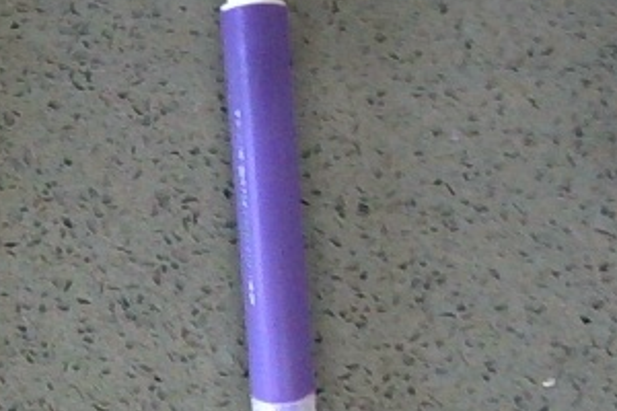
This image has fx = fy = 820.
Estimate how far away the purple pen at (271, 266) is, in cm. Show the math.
Real size ≈ 1.5 cm
Edges: (241, 269), (305, 264)
Size in the image = √((305 − 241)² + (269 − 264)²) = 64 px
Depth = focal length × real size / size in the image = 820 × 1.5 / 64 = 19.2 cm
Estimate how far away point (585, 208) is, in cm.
20.5
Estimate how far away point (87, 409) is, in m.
0.20
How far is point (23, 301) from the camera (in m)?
0.20
